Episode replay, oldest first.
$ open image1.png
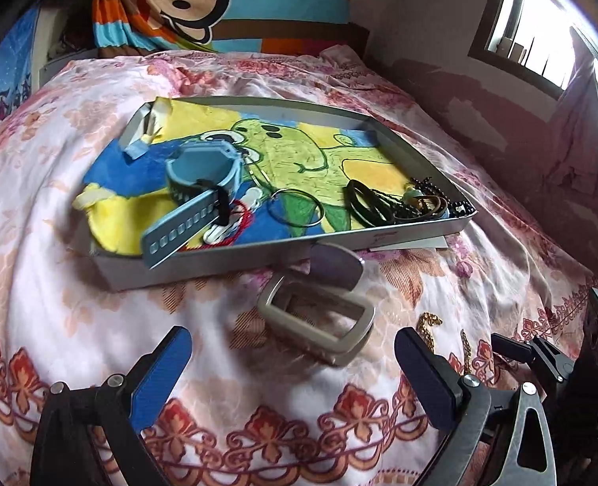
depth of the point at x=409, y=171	31.0 centimetres
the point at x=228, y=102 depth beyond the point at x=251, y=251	15.1 centimetres
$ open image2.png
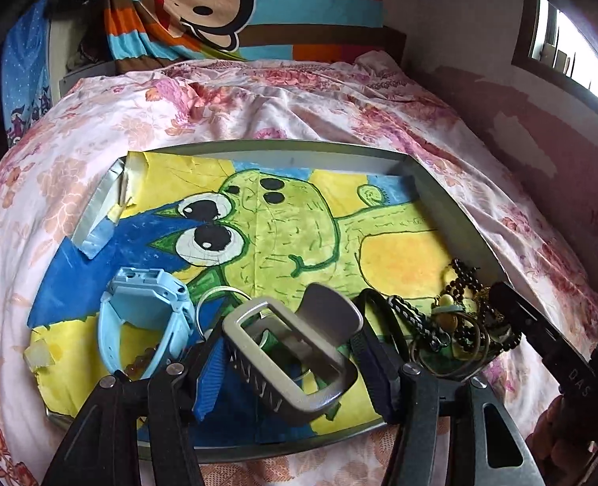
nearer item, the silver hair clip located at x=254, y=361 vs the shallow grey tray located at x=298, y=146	the silver hair clip
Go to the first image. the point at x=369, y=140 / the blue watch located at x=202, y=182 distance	31.1 centimetres
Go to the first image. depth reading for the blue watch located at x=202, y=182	12.1 centimetres
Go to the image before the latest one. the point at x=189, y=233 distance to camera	11.0 centimetres
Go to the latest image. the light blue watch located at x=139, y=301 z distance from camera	10.4 centimetres
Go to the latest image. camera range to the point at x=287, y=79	76.8 centimetres
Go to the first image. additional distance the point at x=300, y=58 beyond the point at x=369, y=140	70.8 centimetres
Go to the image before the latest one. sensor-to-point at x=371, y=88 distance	94.3 centimetres
